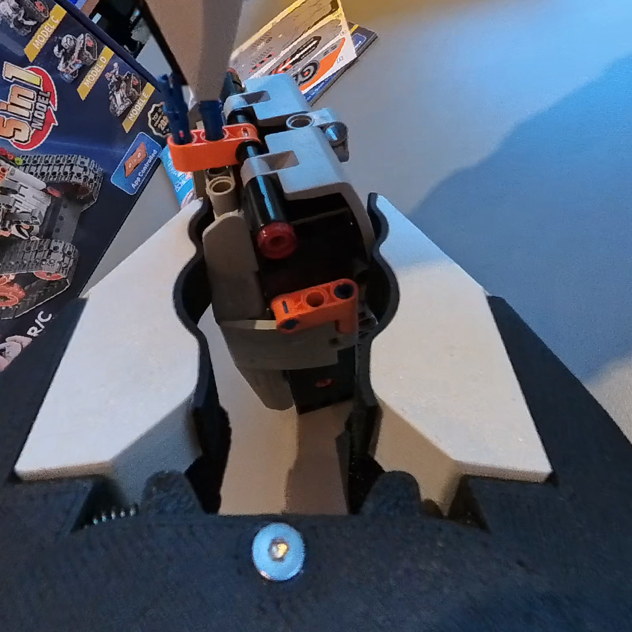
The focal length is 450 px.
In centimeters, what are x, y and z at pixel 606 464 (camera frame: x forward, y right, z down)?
(6.9, 4.0, 1.9)

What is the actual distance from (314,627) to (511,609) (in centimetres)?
2.0

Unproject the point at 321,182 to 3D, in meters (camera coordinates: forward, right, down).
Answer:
(0.095, 0.001, -0.030)

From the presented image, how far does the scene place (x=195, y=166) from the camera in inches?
4.23

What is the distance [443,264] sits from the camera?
0.336ft

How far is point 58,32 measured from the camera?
0.959ft

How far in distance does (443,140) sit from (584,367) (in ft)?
0.394

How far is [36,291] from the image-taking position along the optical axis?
35.5 cm

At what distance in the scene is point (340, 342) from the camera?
0.136 metres

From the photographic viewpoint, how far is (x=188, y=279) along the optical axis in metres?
0.098

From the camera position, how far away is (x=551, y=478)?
68mm

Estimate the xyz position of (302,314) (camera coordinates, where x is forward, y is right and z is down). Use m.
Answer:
(0.116, -0.004, -0.002)

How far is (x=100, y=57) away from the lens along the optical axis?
1.044 ft

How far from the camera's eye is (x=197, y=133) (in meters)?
0.107
